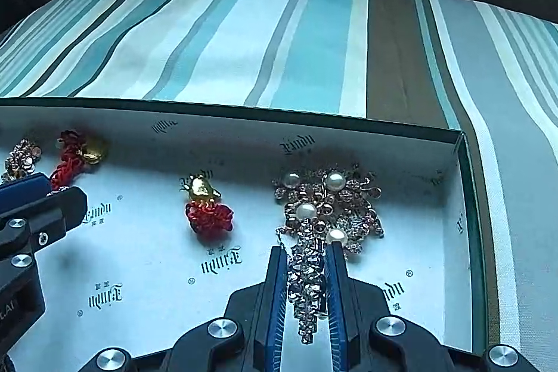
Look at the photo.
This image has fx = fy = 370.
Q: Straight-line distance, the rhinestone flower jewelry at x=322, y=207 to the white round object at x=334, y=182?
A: Roughly 0.013 m
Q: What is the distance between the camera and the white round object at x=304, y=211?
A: Roughly 0.162 m
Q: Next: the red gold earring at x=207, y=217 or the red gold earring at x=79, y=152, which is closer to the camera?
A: The red gold earring at x=207, y=217
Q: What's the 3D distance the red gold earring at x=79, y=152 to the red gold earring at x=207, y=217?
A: Roughly 0.103 m
